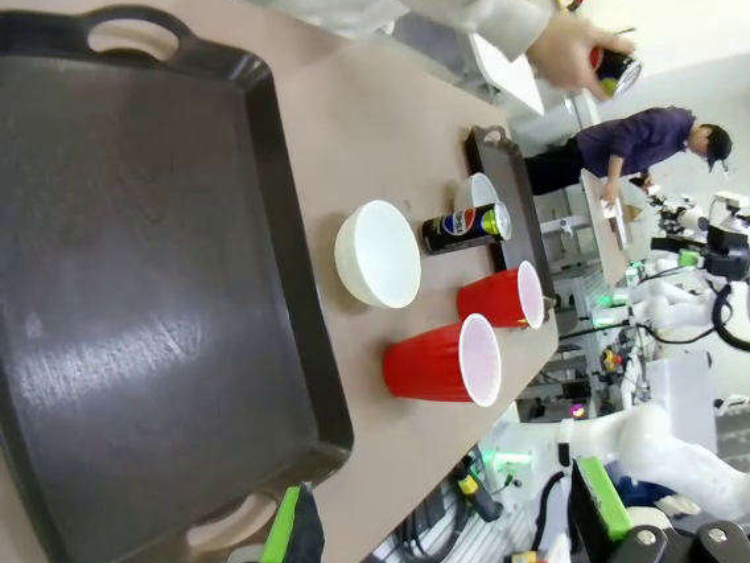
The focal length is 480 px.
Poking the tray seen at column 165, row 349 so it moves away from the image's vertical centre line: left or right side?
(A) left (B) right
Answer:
B
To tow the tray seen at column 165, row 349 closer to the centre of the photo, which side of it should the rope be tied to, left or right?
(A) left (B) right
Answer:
B
